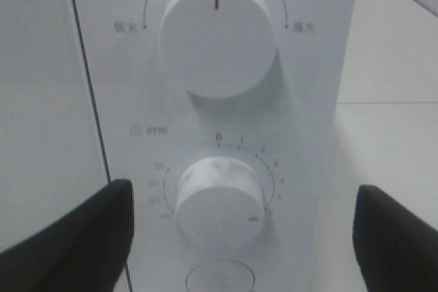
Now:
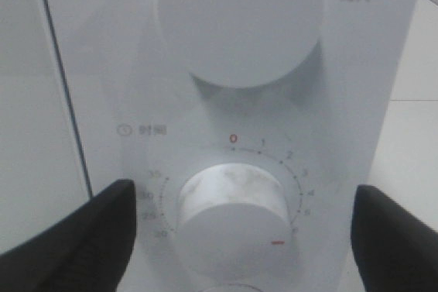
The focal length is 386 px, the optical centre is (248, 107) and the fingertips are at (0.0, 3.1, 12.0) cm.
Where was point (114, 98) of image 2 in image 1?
[128, 107]
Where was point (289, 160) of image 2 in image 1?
[263, 154]
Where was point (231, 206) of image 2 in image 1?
[216, 189]
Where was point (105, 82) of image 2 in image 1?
[122, 94]
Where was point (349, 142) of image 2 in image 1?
[308, 139]
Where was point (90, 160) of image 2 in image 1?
[110, 155]
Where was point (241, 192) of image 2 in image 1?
[224, 178]
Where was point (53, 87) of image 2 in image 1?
[84, 98]
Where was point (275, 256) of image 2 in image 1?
[253, 231]
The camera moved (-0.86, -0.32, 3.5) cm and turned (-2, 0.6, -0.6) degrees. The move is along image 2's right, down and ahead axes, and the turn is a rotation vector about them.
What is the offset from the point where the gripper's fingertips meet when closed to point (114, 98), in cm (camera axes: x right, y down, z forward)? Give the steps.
In image 1: (128, 107)
Lens distortion: small
Without the rotation = (128, 107) rotated by (2, -0.6, 0.6) degrees = (124, 92)
Parallax in x = 124 − 114 = 10 px
Pixels from centre = 124 − 248 = -124 px
Depth = (focal length × move right − pixels from centre × move ahead) ÷ parallax = (386 × (-0.86) − (-124) × 3.5) ÷ 10 = (-331.96 − (-434)) ÷ 10 = 102.04 ÷ 10 = 10.2 cm
Right of the camera = (x − centre x) × depth ÷ focal length = (114 − 248) × 10.2 ÷ 386 = -3.5 cm
Down from the camera = (y − centre y) × depth ÷ focal length = (98 − 107) × 10.2 ÷ 386 = -0.2 cm
From the fingertips = (right, down, depth) − fingertips = (-3.5, -0.2, 10.2) − (0.0, 3.1, 12.0) = (-3.5, -3.3, -1.8) cm
Would closing now pinch that exact spot? no
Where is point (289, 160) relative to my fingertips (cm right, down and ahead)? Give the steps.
In image 1: (263, 154)
Lens distortion: small
Without the rotation = (263, 154) rotated by (2, -0.6, 0.6) degrees = (258, 140)
Parallax in x = 258 − 289 = -31 px
Pixels from centre = 258 − 248 = 10 px
Depth = (focal length × move right − pixels from centre × move ahead) ÷ parallax = (386 × (-0.86) − 10 × 3.5) ÷ (-31) = (-331.96 − 35) ÷ (-31) = -366.96 ÷ (-31) = 11.8 cm
Right of the camera = (x − centre x) × depth ÷ focal length = (289 − 248) × 11.8 ÷ 386 = 1.3 cm
Down from the camera = (y − centre y) × depth ÷ focal length = (160 − 107) × 11.8 ÷ 386 = 1.6 cm
From the fingertips = (right, down, depth) − fingertips = (1.3, 1.6, 11.8) − (0.0, 3.1, 12.0) = (1.3, -1.5, -0.2) cm
Would closing now pinch that exact spot? maybe
